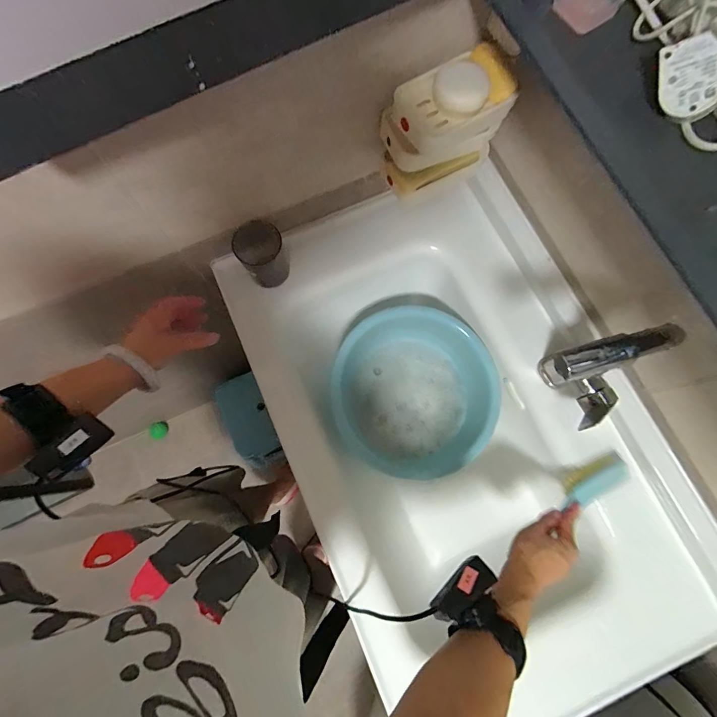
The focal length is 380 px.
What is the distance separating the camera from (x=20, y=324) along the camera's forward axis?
23.13 inches

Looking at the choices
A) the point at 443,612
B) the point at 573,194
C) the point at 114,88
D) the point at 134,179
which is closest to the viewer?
the point at 114,88

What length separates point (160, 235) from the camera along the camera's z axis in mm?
529

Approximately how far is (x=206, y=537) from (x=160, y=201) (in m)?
0.400

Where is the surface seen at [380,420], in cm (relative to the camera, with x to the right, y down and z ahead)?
(4.0, 11.0, 68.5)

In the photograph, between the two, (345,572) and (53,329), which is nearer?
(345,572)

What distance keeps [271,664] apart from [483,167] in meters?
0.651

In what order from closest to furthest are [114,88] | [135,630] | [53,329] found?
1. [135,630]
2. [114,88]
3. [53,329]

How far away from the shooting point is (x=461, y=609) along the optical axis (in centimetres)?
37.4

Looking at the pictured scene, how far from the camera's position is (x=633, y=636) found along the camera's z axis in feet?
1.774

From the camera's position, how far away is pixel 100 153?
0.390 m

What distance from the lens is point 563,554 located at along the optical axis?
451 mm

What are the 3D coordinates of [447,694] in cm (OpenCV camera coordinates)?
(7.5, 28.2, 32.1)

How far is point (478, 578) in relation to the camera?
38.9 centimetres

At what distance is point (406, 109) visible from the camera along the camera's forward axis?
1.524 feet

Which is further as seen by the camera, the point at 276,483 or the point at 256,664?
the point at 276,483

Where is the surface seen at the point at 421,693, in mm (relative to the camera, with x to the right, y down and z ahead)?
(53, 284, 325)

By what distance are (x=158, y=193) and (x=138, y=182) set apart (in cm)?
2.8

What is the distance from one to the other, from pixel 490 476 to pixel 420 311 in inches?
13.65

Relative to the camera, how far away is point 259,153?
482mm

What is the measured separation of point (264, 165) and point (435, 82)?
0.233 meters

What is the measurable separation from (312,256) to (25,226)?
0.381 m

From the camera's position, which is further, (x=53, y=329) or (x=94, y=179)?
(x=53, y=329)
